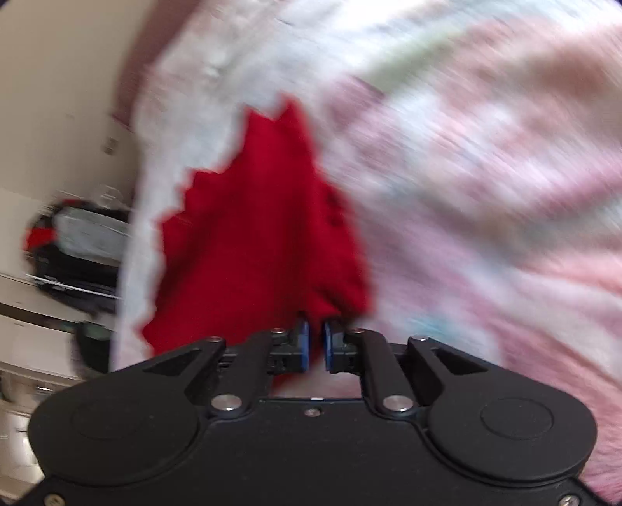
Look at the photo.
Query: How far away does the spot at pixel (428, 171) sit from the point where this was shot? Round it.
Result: 5 in.
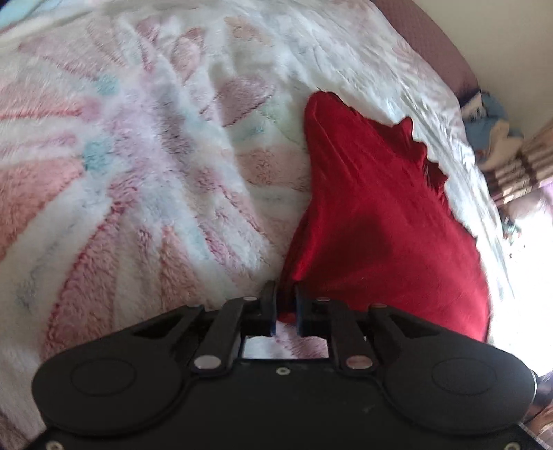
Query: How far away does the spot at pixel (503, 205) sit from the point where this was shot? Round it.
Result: 53 in.
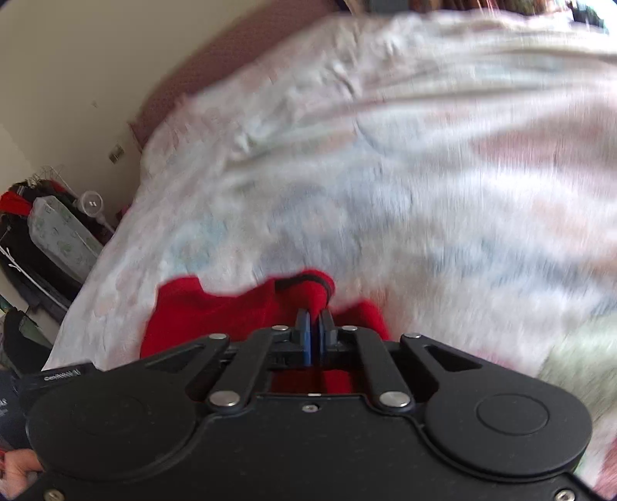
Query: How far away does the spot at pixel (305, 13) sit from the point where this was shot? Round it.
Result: 51 in.
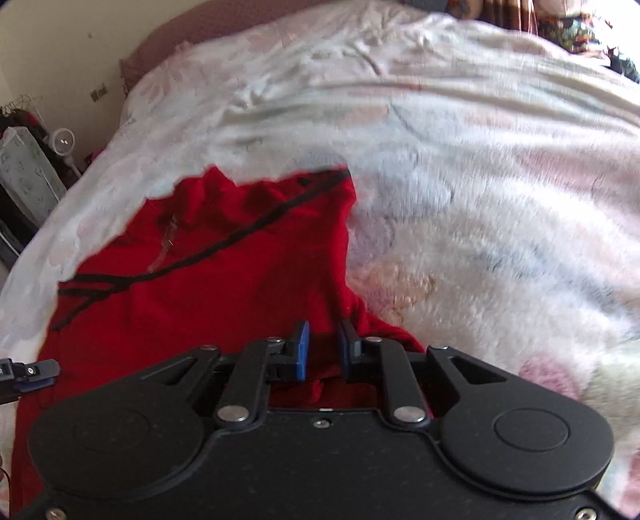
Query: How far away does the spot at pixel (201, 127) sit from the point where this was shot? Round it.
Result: 23 in.
